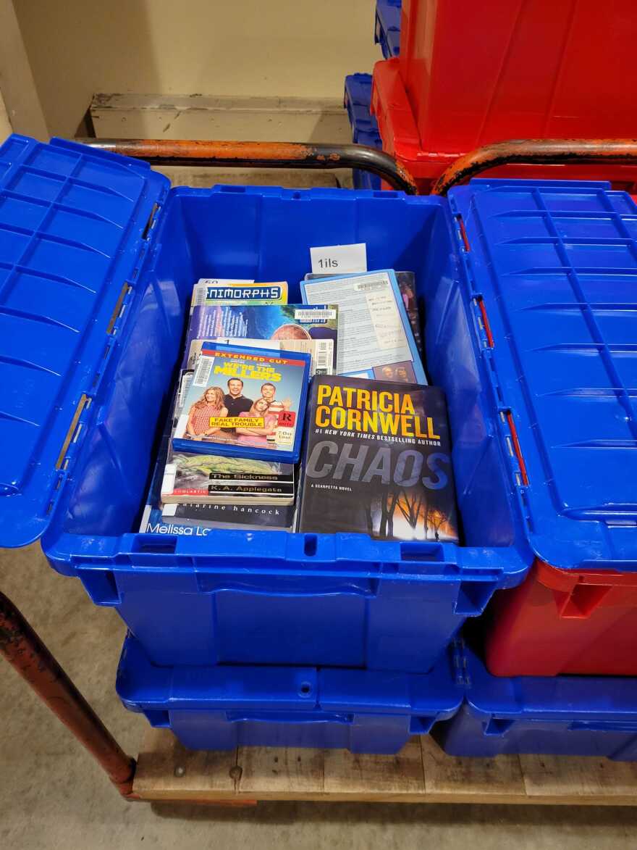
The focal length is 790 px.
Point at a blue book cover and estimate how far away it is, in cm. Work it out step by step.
Location: (268, 330)
Edge pixels: (187, 327), (337, 334)
Size in pixels = sqrt((337 - 187)^2 + (334 - 327)^2) = 150 px
Physical size ≈ 19.0 cm
Depth = focal length * physical size / size in pixels = 790 * 19.0 / 150 = 100.1 cm
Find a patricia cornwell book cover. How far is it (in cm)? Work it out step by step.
Location: (377, 461)
Edge pixels: (328, 376), (421, 539)
Size in pixels = sqrt((421 - 328)^2 + (539 - 376)^2) = 188 px
Physical size ≈ 20.0 cm
Depth = focal length * physical size / size in pixels = 790 * 20.0 / 188 = 84.0 cm
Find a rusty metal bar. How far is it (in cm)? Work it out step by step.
Location: (258, 156)
Edge pixels: (79, 141), (408, 172)
Size in pixels = sqrt((408 - 79)^2 + (172 - 141)^2) = 330 px
Physical size ≈ 40.4 cm
Depth = focal length * physical size / size in pixels = 790 * 40.4 / 330 = 96.7 cm
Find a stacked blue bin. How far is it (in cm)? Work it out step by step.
Location: (288, 703)
Edge pixels: (120, 696), (456, 708)
Size in pixels = sqrt((456 - 120)^2 + (708 - 696)^2) = 336 px
Physical size ≈ 33.9 cm
Depth = focal length * physical size / size in pixels = 790 * 33.9 / 336 = 79.7 cm
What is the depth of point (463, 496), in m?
0.862
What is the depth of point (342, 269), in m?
1.076
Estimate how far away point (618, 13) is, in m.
0.955
